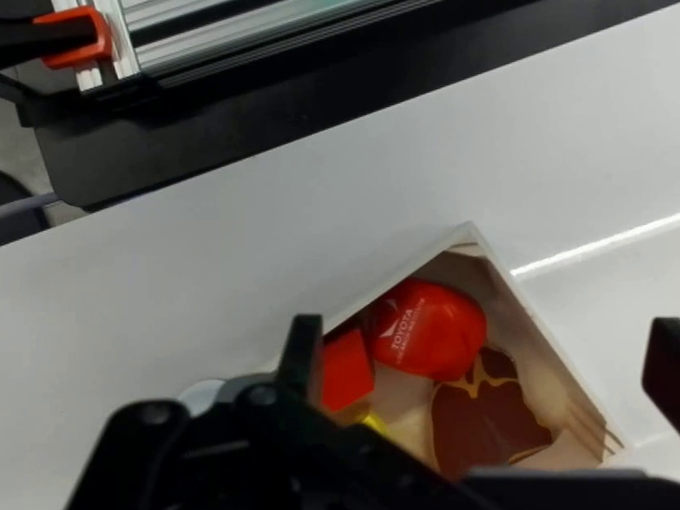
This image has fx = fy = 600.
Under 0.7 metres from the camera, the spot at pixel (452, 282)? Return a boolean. True
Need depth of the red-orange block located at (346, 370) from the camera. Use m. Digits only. 0.296
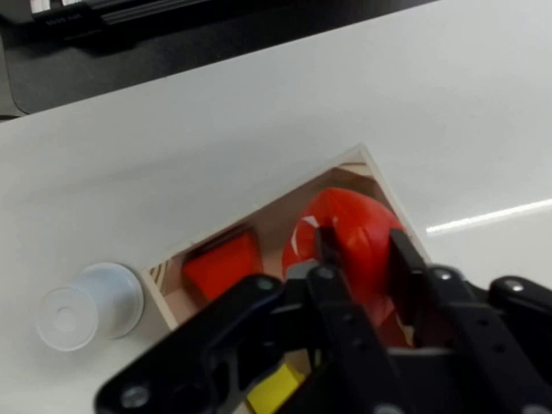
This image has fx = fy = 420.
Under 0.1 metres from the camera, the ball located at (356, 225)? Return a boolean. False
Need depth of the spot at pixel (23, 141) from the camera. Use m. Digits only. 0.292
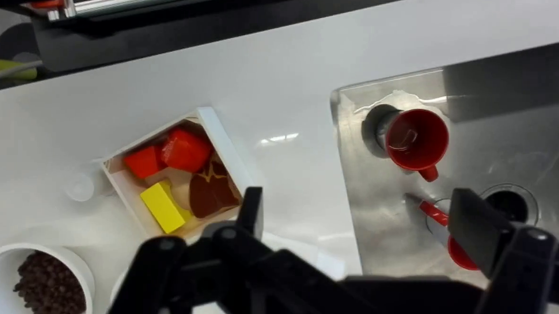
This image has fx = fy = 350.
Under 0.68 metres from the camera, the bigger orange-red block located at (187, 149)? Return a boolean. True
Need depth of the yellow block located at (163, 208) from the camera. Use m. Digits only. 0.427
